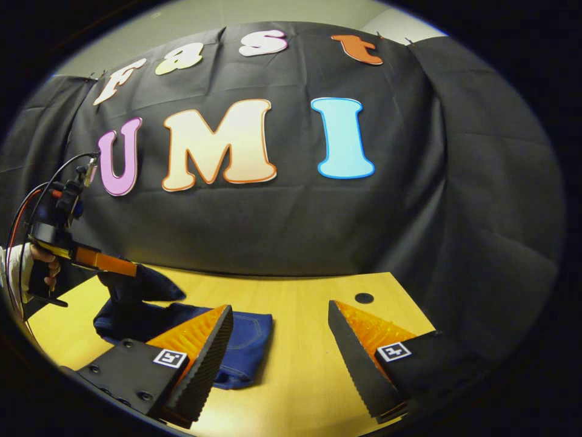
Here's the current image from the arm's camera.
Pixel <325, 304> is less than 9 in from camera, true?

no

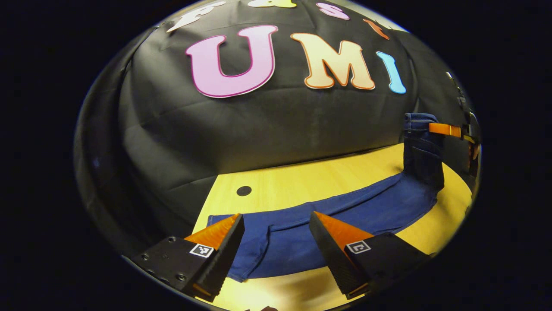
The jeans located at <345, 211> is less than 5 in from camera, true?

no

